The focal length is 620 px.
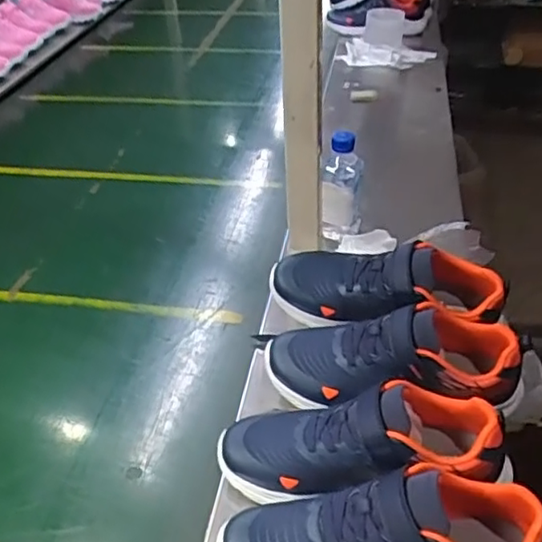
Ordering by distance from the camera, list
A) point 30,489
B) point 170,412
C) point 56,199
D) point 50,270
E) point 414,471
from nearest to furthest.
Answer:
point 414,471
point 30,489
point 170,412
point 50,270
point 56,199

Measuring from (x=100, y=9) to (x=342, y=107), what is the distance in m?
0.79

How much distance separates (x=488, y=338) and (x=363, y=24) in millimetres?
1093

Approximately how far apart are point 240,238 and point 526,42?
1.80m

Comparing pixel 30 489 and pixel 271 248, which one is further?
pixel 271 248

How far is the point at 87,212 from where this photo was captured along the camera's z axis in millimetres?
995

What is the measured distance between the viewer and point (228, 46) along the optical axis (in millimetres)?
1548

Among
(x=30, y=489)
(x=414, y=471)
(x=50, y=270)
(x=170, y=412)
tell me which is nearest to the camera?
(x=414, y=471)

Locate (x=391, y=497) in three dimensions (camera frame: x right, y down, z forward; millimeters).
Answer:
(94, 176, 487)

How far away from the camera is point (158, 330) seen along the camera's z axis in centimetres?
80.5

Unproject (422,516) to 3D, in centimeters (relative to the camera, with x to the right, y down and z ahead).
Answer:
(11.8, 19.1, 48.6)

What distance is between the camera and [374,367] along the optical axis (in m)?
0.62

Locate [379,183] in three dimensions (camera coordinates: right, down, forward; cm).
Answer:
(25.9, -20.9, 146.0)

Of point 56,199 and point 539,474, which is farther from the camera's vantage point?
point 56,199

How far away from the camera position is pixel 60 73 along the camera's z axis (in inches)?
61.76

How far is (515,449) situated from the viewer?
803mm

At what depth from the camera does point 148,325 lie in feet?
2.66

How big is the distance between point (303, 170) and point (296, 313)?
16.8 centimetres

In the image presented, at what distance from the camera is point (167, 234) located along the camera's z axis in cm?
97.2

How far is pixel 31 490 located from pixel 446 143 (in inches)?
40.64

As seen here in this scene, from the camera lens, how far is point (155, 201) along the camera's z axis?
104.9 cm

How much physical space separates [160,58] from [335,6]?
456 mm

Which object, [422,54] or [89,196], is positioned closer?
[89,196]
